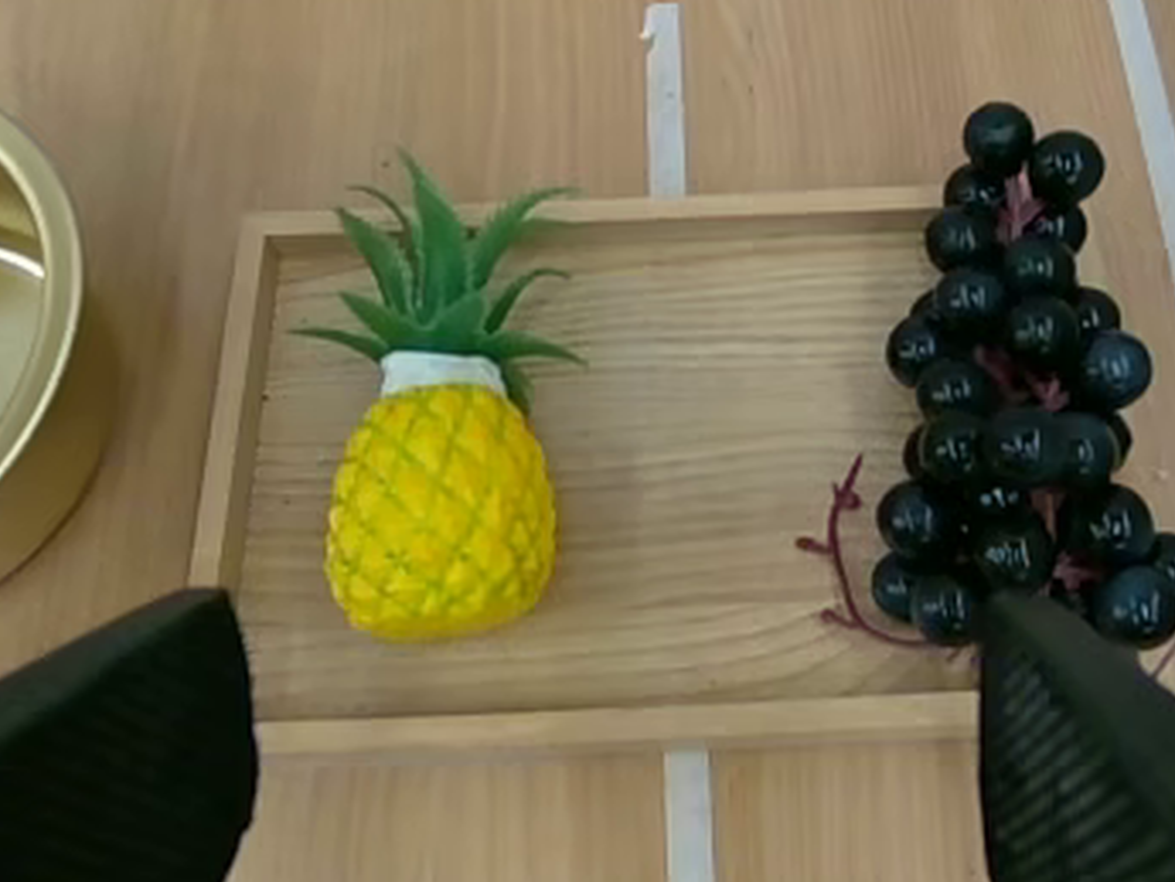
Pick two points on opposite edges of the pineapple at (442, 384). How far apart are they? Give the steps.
Physical size ≈ 12.5 cm
Edges: (425, 170), (463, 635)
Size in pixels = √((463 − 425)² + (635 − 170)²) = 467 px
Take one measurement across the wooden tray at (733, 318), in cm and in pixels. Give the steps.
Physical size ≈ 15.6 cm
Edges: (565, 205), (586, 746)
Size in pixels = √((586 − 565)² + (746 − 205)²) = 541 px
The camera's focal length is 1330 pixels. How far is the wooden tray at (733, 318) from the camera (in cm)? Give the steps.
Distance from the camera = focal length × physical size / size in pixels = 1330 × 15.6 / 541 = 38.4 cm
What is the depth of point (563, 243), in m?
0.41
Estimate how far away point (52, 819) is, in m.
0.09
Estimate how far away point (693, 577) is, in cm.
36.9
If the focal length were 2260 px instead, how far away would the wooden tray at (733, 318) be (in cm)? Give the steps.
Distance from the camera = focal length × physical size / size in pixels = 2260 × 15.6 / 541 = 65.2 cm
